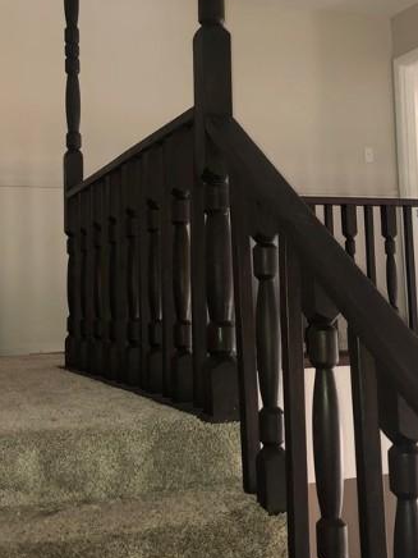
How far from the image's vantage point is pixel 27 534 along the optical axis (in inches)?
65.3

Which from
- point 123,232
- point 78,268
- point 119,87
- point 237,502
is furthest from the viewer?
point 119,87

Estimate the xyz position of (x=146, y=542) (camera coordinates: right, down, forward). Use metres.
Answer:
(-0.13, 0.55, 1.68)

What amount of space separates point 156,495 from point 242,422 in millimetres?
304

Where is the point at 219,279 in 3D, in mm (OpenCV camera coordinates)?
(25, 1, 1975)

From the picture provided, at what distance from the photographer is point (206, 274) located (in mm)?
1999

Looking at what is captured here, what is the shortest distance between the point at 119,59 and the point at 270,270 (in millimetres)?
3804

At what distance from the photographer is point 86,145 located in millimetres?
5075

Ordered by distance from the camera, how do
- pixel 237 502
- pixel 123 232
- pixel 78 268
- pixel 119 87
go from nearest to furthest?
pixel 237 502 < pixel 123 232 < pixel 78 268 < pixel 119 87

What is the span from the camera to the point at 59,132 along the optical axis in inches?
197

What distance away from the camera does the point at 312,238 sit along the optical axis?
58.7 inches

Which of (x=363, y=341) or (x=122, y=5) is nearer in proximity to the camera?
(x=363, y=341)

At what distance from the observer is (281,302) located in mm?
1594

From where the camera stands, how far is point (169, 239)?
2280mm

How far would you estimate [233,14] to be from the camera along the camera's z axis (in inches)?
216

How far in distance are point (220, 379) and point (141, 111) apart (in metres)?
3.52

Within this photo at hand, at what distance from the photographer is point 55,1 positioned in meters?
5.00

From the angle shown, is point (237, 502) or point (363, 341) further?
point (237, 502)

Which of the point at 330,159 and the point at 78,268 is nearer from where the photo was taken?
the point at 78,268

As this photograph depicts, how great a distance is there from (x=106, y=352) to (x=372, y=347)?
1763mm

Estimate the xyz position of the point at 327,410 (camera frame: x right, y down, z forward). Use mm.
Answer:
(225, 247, 1515)

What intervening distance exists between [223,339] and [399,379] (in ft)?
2.72

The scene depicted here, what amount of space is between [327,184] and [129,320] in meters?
3.34
